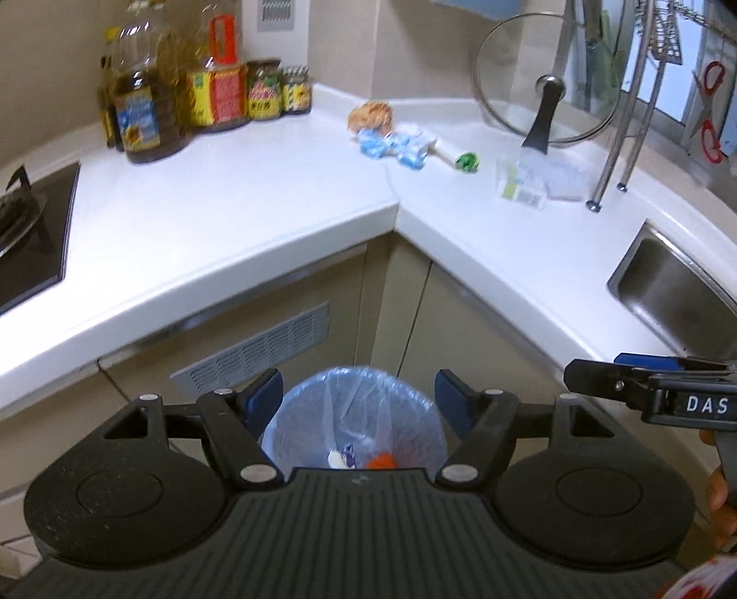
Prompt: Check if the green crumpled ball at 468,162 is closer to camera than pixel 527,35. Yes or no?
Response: yes

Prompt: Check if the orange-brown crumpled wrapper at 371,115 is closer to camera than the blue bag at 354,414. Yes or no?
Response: yes

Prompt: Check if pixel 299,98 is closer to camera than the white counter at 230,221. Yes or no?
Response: no

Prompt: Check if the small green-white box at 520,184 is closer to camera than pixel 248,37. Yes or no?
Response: yes

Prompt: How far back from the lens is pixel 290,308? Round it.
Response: 42 cm

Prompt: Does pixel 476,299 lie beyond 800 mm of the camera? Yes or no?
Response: no

